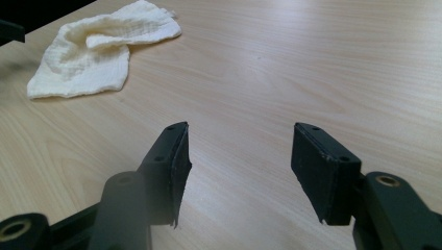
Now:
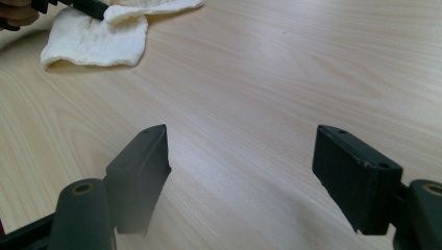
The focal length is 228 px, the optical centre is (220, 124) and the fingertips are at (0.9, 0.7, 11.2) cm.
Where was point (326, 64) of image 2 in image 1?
[297, 84]
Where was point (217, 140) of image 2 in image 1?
[200, 160]
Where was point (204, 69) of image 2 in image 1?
[186, 94]
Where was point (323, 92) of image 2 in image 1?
[295, 110]
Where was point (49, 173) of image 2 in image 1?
[39, 202]
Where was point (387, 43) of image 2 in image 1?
[348, 64]
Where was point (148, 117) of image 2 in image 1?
[136, 142]
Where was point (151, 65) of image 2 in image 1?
[137, 92]
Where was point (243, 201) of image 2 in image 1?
[226, 215]
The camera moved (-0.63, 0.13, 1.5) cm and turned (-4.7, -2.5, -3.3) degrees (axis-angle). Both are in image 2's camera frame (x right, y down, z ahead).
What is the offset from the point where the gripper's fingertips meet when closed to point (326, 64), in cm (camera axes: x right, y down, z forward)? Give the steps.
Match in image 1: (297, 84)
Lens distortion: small, but the parallax is too slight for a reliable depth
Depth by eye ≈ 19.7 cm
Right of the camera ≈ 9.3 cm
Down from the camera ≈ -5.3 cm
Offset = (right, down, depth) - fingertips = (9.3, -5.3, 19.7) - (0.9, 0.7, 11.2) = (8.4, -6.0, 8.5) cm
If I closed now, would that point be between the fingertips? no
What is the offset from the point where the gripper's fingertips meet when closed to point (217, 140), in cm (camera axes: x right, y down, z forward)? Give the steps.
Match in image 1: (200, 160)
Lens distortion: small
Corrected for the turn = (200, 160) rotated by (4.7, 2.5, 3.3) degrees = (209, 140)
Disparity in x = 209 - 217 = -8 px, too small to triangulate
Depth by eye ≈ 16.8 cm
Right of the camera = (x - centre x) * depth / focal length = (217 - 220) * 16.8 / 228 = -0.2 cm
Down from the camera = (y - centre y) * depth / focal length = (140 - 124) * 16.8 / 228 = 1.2 cm
Offset = (right, down, depth) - fingertips = (-0.2, 1.2, 16.8) - (0.9, 0.7, 11.2) = (-1.1, 0.5, 5.6) cm
If I closed now, would that point be between the fingertips? no
